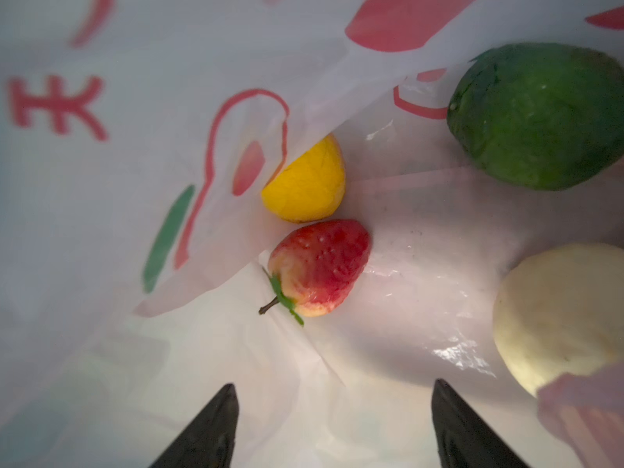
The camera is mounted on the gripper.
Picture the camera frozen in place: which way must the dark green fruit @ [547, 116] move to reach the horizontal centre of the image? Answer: left
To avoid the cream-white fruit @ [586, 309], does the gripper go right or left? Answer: left
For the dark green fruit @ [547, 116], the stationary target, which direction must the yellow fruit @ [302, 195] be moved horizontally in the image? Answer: right
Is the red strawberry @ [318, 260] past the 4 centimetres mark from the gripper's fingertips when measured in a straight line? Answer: yes
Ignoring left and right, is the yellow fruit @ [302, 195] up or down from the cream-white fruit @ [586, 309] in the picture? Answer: up
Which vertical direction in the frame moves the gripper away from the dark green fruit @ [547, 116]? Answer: down
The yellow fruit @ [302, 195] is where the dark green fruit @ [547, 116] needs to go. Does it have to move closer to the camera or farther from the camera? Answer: farther
